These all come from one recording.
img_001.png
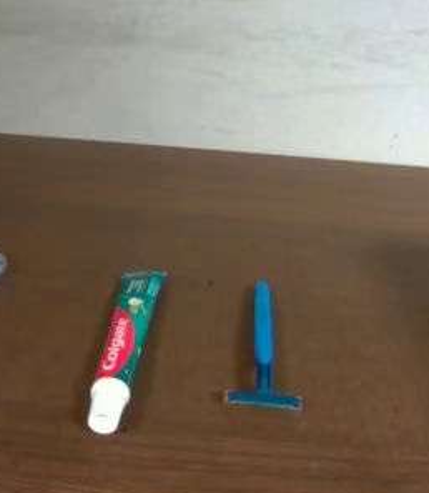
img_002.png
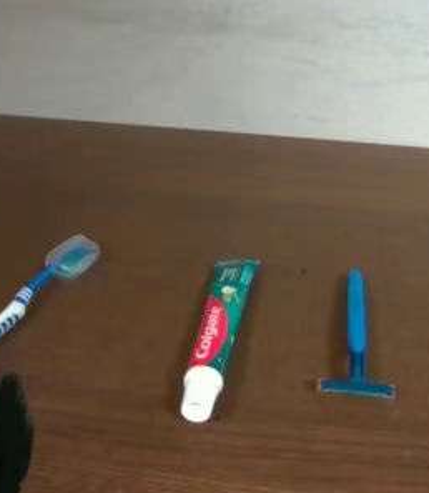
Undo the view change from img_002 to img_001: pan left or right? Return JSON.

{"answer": "left"}

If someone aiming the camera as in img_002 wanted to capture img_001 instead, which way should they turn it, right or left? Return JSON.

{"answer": "right"}

